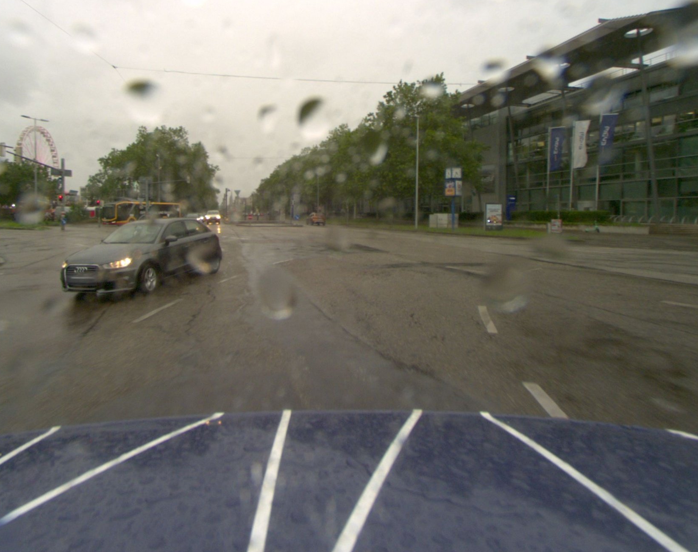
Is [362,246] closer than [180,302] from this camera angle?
No

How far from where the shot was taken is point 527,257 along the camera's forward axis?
14209mm

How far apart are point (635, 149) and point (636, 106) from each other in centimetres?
589

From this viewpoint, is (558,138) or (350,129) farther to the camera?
(350,129)

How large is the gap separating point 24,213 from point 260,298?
227 ft

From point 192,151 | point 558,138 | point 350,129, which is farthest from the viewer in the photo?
point 192,151

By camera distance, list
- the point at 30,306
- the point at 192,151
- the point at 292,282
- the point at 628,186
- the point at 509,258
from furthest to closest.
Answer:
the point at 192,151 > the point at 628,186 > the point at 509,258 > the point at 292,282 > the point at 30,306

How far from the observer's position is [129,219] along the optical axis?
4546 cm

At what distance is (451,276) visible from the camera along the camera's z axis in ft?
31.5

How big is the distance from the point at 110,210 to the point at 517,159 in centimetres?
5298

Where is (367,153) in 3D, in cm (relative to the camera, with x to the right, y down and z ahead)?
(191, -1451, 4487)

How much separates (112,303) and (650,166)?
53144mm

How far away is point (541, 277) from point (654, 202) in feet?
148

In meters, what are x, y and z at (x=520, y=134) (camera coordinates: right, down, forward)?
(24.93, -21.34, 59.71)

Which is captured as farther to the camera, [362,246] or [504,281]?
[362,246]

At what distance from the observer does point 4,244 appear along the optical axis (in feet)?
54.8

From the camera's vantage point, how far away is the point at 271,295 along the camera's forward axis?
749cm

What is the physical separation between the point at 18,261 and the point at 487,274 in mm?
14669

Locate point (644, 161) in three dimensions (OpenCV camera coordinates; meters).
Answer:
(32.22, -13.09, 47.36)

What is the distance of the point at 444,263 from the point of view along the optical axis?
11.8 m

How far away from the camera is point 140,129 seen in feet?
204

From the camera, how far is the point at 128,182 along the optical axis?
5592 centimetres

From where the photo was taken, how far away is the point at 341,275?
9.58 meters
